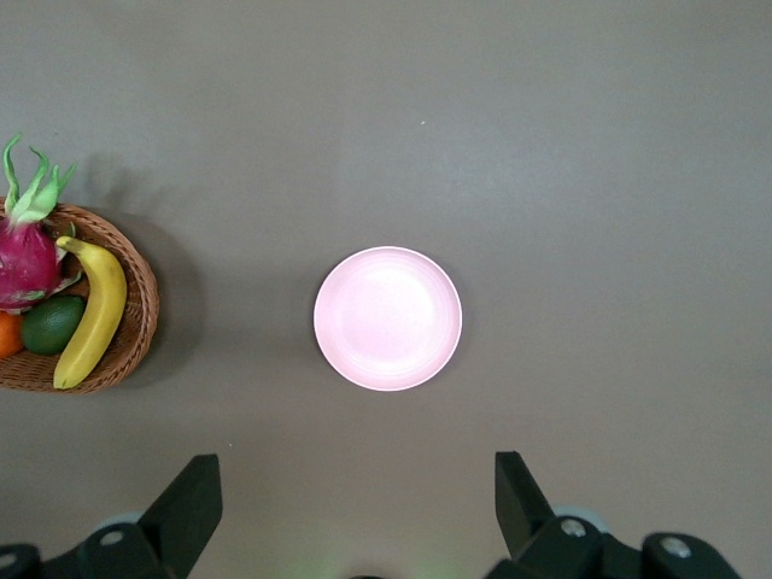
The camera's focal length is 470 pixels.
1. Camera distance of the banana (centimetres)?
From the viewpoint of this photo, the banana is 58.9 centimetres away.
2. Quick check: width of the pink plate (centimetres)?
Edge to edge, the pink plate spans 19.5 centimetres.
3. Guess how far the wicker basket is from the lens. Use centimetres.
The wicker basket lies at roughly 61.4 centimetres from the camera.
